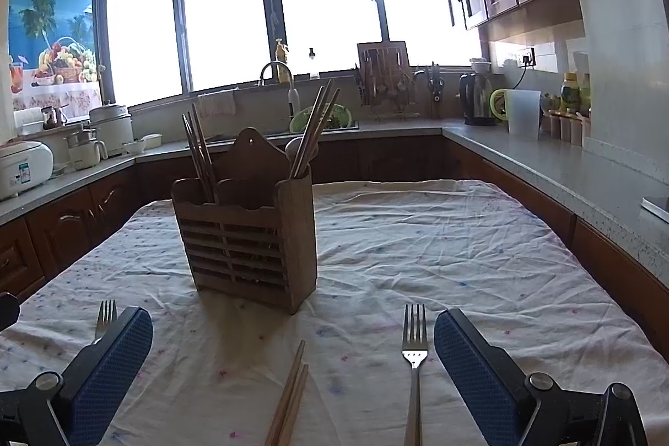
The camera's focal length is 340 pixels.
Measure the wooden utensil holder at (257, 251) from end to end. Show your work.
Actual size ≈ 13.1 cm
Edge pixels: (241, 179), (248, 298)
Apparent size = √((248 − 241)² + (298 − 179)²) = 119 px
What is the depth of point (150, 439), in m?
0.20
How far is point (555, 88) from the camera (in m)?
1.04
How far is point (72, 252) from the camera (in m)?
1.12
